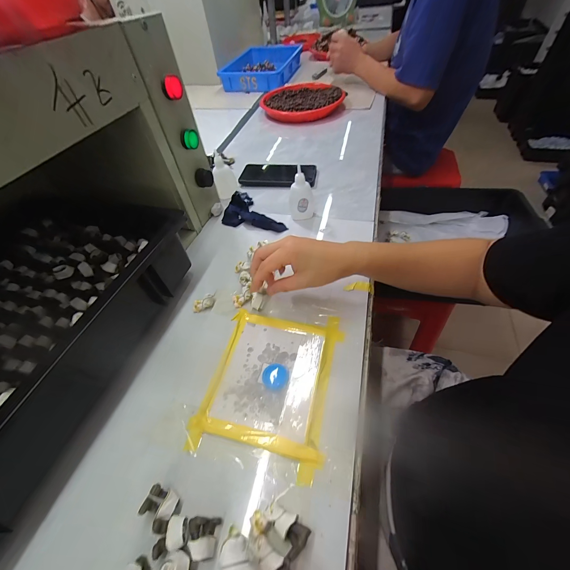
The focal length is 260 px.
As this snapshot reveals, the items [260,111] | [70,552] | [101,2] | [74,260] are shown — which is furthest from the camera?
[101,2]

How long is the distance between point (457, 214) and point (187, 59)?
3.931 ft

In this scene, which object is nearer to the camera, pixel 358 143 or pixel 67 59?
pixel 67 59

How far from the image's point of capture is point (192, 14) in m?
0.924

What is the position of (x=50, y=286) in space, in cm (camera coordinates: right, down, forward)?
(-33.2, 0.2, 37.0)

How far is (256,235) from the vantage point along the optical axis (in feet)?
1.572

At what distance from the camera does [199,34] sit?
991 mm

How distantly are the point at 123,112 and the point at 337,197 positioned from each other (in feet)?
1.193

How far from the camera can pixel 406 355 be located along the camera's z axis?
475 mm

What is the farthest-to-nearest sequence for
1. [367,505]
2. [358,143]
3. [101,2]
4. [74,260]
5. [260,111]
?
[101,2] → [260,111] → [358,143] → [74,260] → [367,505]

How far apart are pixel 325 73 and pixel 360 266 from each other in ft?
3.608

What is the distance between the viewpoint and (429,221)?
2.608ft

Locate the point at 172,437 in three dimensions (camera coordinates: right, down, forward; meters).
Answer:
(-0.120, 0.164, 0.280)

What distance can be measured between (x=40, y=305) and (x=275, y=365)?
0.319 m

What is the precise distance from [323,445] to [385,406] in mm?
198

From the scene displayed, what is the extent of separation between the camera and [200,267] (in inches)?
17.42

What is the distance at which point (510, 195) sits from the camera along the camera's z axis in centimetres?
71.3

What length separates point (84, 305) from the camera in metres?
0.331

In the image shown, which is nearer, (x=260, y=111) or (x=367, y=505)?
(x=367, y=505)

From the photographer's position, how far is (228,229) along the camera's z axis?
496 millimetres

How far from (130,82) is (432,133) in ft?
3.342

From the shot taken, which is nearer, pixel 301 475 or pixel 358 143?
pixel 301 475

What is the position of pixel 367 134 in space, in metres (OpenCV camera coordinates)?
(0.208, -0.381, 0.663)
